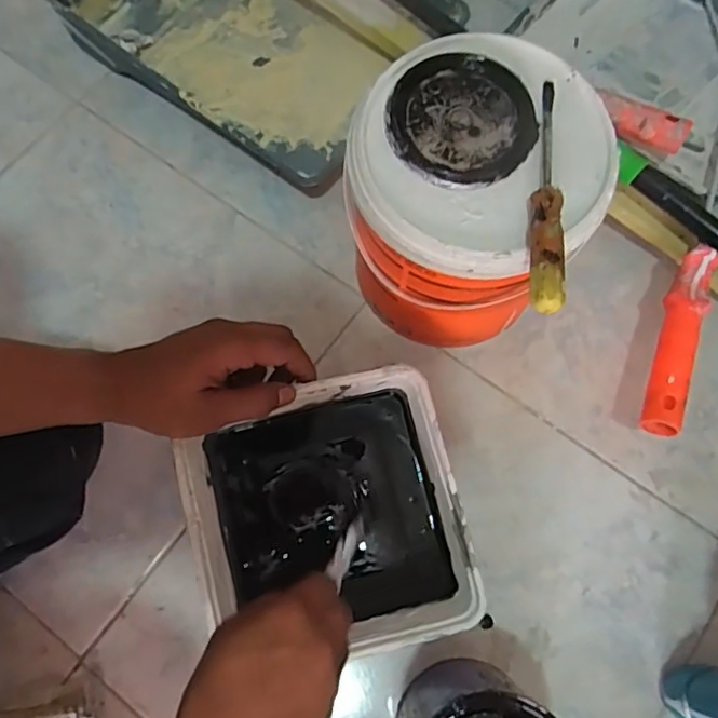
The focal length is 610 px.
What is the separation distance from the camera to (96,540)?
52.3cm

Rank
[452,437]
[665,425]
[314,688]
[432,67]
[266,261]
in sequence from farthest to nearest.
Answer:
[266,261], [452,437], [665,425], [432,67], [314,688]

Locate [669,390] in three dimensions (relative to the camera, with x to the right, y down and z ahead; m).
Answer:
(0.238, 0.024, 0.469)

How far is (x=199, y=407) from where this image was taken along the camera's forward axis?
1.399ft

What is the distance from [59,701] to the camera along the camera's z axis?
1.575 ft

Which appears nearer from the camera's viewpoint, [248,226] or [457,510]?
[457,510]

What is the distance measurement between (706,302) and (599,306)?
100 millimetres

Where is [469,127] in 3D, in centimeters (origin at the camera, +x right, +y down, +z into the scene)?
(7.5, -15.8, 41.6)

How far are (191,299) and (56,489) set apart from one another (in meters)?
0.216

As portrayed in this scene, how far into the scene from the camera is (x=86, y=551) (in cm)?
52.1

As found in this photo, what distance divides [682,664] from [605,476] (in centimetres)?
15.3

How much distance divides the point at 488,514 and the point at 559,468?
0.251 ft

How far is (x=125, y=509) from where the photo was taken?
52.8 cm

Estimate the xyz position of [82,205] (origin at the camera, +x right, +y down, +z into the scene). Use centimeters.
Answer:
(-28.1, -15.6, 61.7)

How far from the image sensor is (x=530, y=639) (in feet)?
1.622

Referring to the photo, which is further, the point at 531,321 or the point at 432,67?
the point at 531,321

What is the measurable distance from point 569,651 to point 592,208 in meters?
0.346

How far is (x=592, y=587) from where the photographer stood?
0.510 metres

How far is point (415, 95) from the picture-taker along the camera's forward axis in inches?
16.53

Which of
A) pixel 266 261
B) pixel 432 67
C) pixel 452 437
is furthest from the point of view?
pixel 266 261

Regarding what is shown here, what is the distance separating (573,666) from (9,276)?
0.618 metres

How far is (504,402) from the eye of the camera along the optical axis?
1.824 feet

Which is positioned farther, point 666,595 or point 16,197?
point 16,197
